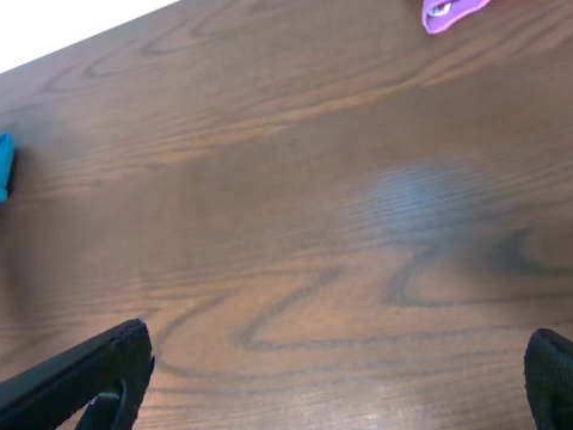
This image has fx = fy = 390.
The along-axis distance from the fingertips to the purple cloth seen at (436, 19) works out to 41 centimetres.
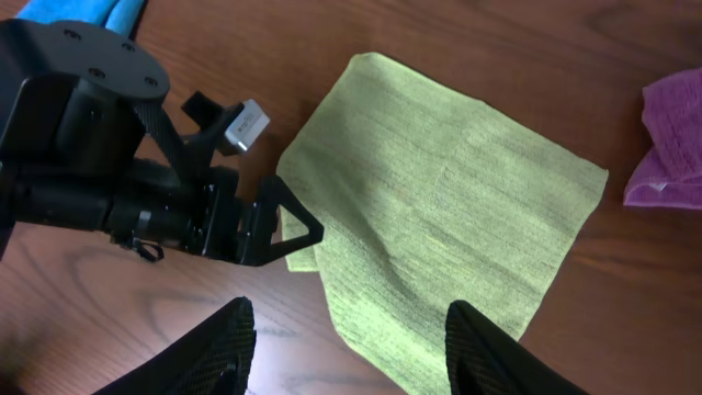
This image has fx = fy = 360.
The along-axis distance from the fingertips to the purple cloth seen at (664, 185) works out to 24 centimetres.
